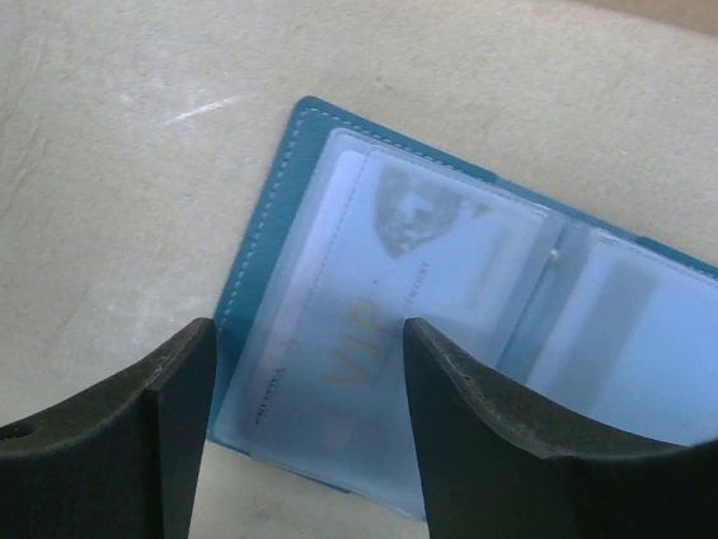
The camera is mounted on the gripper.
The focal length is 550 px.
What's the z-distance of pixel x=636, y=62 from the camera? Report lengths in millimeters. 152 millimeters
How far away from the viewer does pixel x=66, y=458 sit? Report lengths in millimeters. 57 millimeters
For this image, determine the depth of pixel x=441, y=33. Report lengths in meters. 0.149 meters
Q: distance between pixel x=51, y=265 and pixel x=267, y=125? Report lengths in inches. 3.0 inches
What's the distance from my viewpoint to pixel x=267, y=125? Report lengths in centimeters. 15.2 centimeters
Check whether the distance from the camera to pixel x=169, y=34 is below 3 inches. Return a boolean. false
